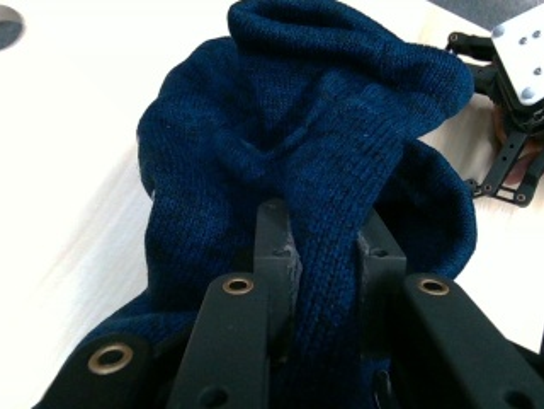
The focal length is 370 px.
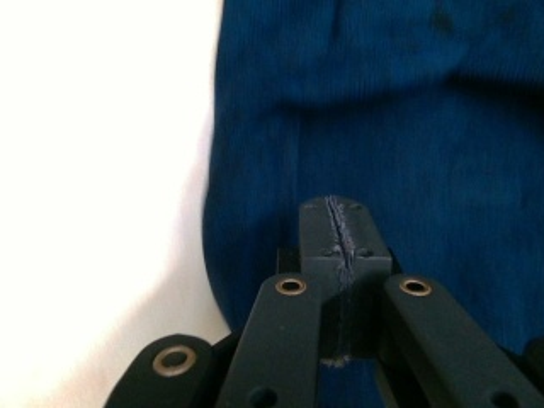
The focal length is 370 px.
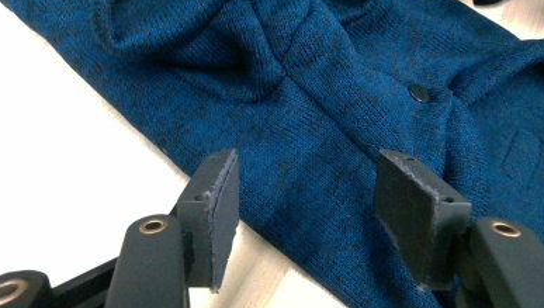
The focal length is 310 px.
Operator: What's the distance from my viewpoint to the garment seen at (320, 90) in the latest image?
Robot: Judging by eye, the garment seen at (320, 90) in the latest image is 12.9 cm from the camera.
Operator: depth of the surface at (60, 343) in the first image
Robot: Seen from the camera, the surface at (60, 343) in the first image lies at a depth of 24.7 cm.
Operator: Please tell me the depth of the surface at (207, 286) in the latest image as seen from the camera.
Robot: The surface at (207, 286) in the latest image lies at roughly 7.4 cm from the camera.
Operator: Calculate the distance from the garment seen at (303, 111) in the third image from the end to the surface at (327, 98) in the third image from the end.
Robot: The vector from the garment seen at (303, 111) in the third image from the end to the surface at (327, 98) in the third image from the end has a length of 1.1 cm.
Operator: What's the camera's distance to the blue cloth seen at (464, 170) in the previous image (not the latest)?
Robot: The image puts the blue cloth seen at (464, 170) in the previous image (not the latest) at a depth of 16.8 cm.
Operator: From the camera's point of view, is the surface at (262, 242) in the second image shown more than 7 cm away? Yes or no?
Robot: yes
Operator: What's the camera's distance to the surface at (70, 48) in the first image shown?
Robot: From where the picture was taken, the surface at (70, 48) in the first image shown is about 31.7 cm away.
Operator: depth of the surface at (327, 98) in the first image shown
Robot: Judging by eye, the surface at (327, 98) in the first image shown is 11.6 cm from the camera.
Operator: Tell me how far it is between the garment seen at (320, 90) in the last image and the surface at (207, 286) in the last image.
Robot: The Euclidean distance from the garment seen at (320, 90) in the last image to the surface at (207, 286) in the last image measures 8.8 cm.
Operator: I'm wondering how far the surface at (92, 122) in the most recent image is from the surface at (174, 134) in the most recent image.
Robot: The Euclidean distance from the surface at (174, 134) in the most recent image to the surface at (92, 122) in the most recent image measures 4.1 cm.
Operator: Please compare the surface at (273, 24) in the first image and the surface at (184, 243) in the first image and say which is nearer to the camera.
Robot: Of the surface at (273, 24) in the first image and the surface at (184, 243) in the first image, the one in front from the camera's view is the surface at (184, 243) in the first image.
